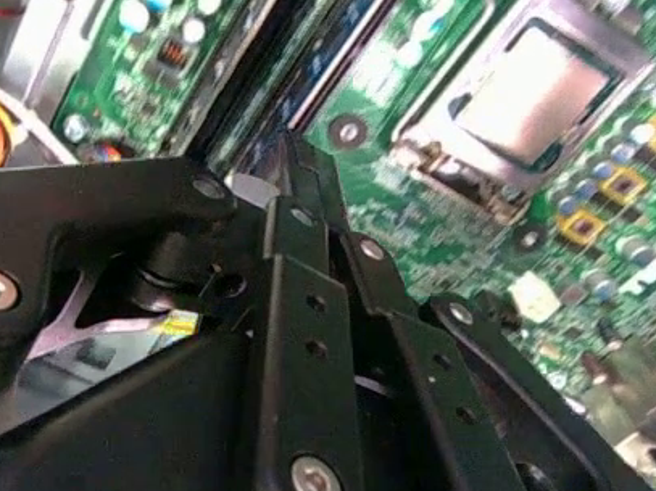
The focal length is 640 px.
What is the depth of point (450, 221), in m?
0.215
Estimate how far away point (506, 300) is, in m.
0.230
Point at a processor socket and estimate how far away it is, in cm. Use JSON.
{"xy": [513, 113], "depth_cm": 18.8}
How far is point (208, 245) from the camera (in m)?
0.113
